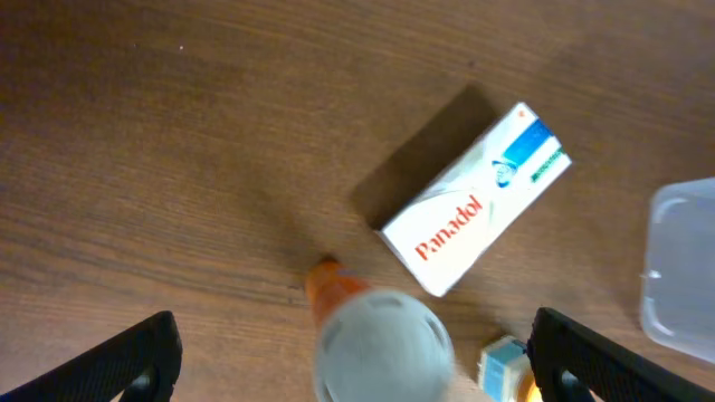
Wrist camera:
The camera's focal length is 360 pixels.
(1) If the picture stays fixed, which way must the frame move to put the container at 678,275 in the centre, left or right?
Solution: right
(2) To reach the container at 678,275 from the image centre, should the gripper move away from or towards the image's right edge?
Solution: towards
